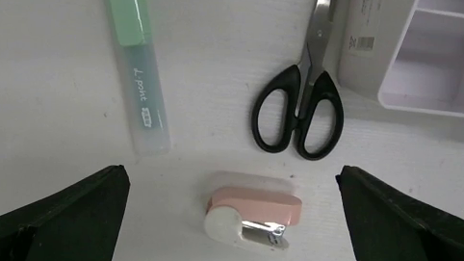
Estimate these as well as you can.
Query: Pulling a blind down over this picture from the top, which disappears first: the black-handled scissors or the white-pink stapler?
Result: The black-handled scissors
Query: To reach the black-handled scissors from the image centre, should the gripper move towards or away from the image's right edge?
Result: Towards
